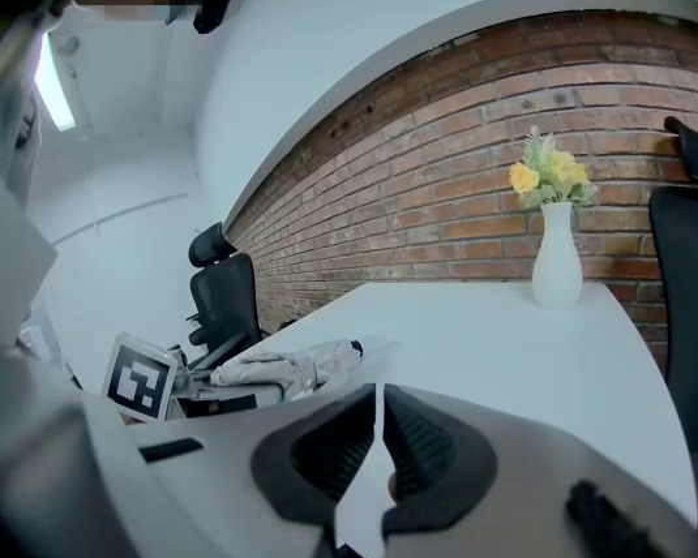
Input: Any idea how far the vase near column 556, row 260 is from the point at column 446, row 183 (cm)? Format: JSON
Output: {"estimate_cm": 35.5}
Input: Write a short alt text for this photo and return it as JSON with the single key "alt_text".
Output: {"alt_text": "Wide-angle view past a dark two-fingered gripper toward a white table with flowers, beside a brick wall and office chairs"}
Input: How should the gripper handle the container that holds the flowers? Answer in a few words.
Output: Grip gently and keep it upright.
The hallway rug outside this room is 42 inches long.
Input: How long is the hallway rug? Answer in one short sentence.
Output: The hallway rug is 42 inches long.
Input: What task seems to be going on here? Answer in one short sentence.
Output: A gripper is being held over or near a white table, perhaps about to handle something, though it isn't clear what.
